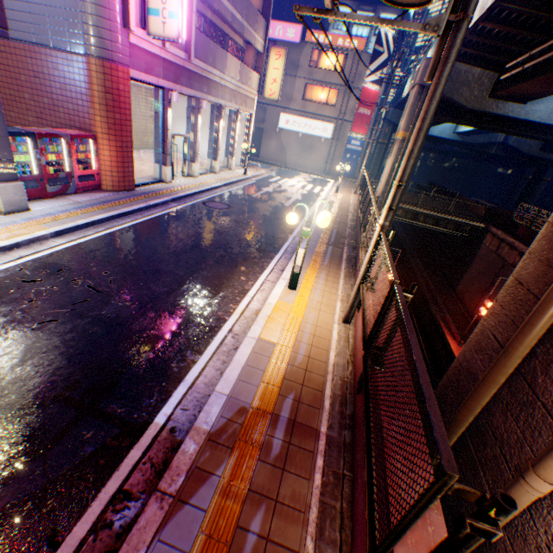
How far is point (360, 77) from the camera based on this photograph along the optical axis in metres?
28.1

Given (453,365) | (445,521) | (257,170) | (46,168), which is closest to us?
(445,521)

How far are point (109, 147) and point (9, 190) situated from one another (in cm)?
415

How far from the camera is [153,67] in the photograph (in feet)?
37.5

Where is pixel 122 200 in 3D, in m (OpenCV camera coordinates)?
(-6.03, -2.96, 10.81)

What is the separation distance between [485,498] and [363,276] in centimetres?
456

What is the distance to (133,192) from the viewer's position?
39.8 ft

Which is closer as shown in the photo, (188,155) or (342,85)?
(188,155)

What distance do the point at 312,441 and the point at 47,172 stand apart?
1128cm

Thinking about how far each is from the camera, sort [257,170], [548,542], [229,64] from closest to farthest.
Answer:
[548,542] < [229,64] < [257,170]

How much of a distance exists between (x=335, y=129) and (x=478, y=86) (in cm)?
1507

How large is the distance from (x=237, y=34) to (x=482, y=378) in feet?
78.7

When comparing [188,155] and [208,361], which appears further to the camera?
[188,155]

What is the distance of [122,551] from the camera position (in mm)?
2521

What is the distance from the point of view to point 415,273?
27.5 m

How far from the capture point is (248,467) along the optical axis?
3.33m

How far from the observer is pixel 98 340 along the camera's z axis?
4855 mm

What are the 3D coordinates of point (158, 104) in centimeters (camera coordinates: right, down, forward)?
(-557, -810, 1306)

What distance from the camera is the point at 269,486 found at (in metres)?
3.21

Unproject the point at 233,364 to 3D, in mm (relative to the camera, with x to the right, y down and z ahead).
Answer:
(-728, 1492, 4703)

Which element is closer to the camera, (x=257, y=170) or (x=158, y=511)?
(x=158, y=511)

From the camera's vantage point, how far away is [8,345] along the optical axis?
443cm

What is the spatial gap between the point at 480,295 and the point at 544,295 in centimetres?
2138
